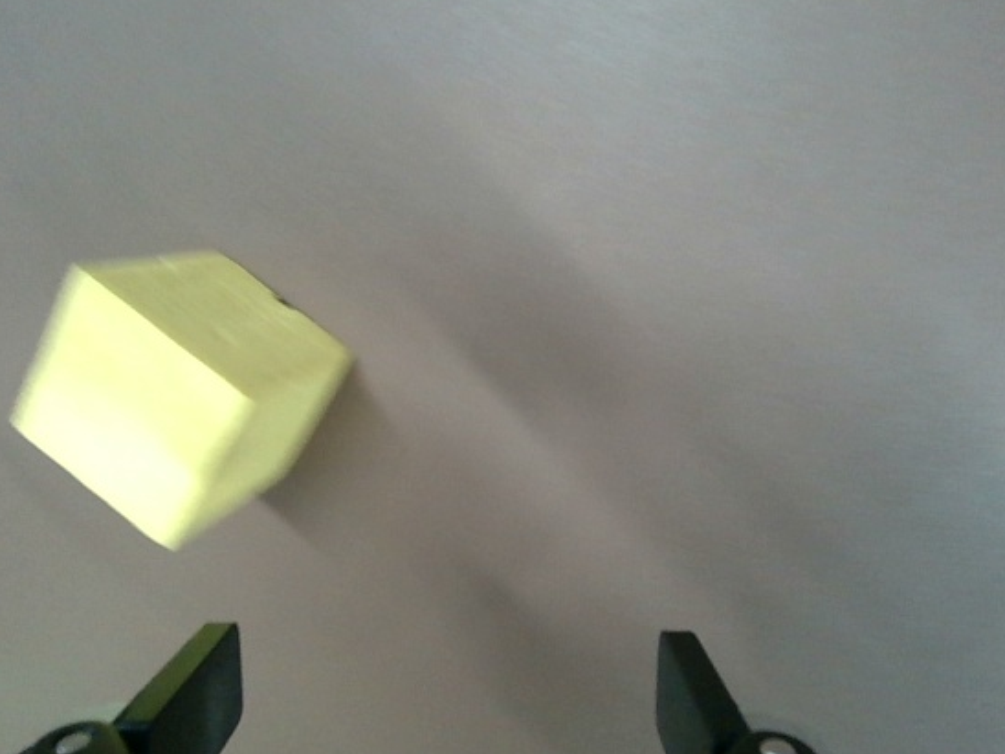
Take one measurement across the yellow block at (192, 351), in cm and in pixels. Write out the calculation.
Physical size: about 8.4 cm
Opposite edges: (90, 487), (250, 275)
Size in pixels = sqrt((250 - 90)^2 + (487 - 275)^2) = 266 px
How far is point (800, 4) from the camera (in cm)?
18.4
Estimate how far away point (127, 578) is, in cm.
30.0
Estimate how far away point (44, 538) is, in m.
0.31
